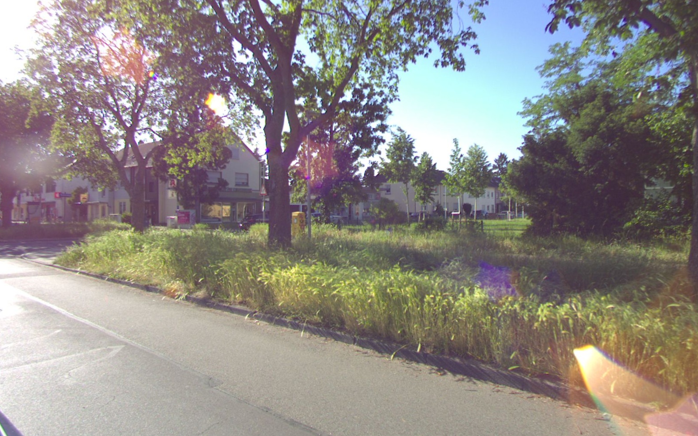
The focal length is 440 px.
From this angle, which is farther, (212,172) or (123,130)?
(212,172)

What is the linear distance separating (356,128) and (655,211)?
520 inches

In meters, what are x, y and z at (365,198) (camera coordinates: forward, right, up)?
(23.22, 0.87, 0.99)

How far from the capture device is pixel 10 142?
28.4 meters

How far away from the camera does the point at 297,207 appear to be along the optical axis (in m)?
51.1

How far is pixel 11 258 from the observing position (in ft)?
56.1

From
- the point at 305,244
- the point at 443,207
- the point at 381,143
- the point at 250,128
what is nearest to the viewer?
the point at 305,244

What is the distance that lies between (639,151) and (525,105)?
18.0 metres

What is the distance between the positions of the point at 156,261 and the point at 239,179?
39.2 meters

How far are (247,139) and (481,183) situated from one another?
25.4m

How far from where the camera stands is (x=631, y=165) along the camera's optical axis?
14.0 m

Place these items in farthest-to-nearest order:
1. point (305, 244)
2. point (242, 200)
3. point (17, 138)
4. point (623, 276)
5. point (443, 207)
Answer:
point (443, 207) > point (242, 200) > point (17, 138) > point (305, 244) > point (623, 276)

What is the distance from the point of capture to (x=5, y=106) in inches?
1073

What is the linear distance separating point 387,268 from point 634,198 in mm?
10746

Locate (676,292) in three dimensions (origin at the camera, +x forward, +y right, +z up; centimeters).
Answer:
(494, 361, -79)

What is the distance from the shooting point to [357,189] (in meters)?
23.8

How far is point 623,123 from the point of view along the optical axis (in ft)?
46.3

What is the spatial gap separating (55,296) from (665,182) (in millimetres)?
15660

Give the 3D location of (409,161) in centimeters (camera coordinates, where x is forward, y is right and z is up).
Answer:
(3228, 446, 404)

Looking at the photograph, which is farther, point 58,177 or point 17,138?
point 58,177

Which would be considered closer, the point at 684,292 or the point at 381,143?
the point at 684,292

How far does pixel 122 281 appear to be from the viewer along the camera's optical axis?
1008 centimetres

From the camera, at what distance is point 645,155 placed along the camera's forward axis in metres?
13.3
